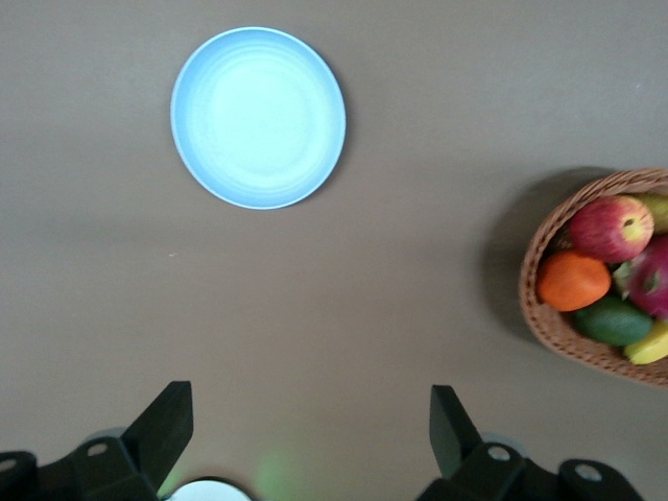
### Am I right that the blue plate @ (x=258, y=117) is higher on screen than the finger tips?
yes

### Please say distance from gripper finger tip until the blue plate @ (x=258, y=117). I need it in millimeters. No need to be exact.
391 millimeters

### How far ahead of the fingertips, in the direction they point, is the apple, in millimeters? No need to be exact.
250 millimeters

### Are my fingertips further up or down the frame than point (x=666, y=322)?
down

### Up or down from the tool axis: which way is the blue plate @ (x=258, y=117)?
up

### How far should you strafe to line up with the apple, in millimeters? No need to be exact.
right: 287 millimeters

